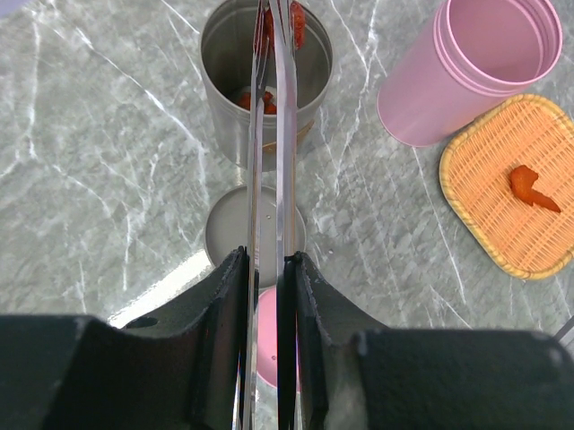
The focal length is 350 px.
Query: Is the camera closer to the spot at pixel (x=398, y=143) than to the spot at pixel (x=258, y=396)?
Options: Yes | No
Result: No
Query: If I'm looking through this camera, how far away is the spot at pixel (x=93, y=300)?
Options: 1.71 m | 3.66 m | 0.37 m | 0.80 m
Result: 0.37 m
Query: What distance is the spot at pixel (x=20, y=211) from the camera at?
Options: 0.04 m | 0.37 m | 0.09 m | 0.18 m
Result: 0.37 m
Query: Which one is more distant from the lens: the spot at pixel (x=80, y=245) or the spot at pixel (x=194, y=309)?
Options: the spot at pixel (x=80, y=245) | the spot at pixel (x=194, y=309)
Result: the spot at pixel (x=80, y=245)
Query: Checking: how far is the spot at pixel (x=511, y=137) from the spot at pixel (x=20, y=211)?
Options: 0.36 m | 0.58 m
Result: 0.58 m
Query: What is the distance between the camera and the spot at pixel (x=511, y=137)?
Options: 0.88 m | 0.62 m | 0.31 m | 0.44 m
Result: 0.44 m
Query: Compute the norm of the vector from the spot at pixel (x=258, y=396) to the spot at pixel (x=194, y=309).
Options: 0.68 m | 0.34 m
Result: 0.34 m
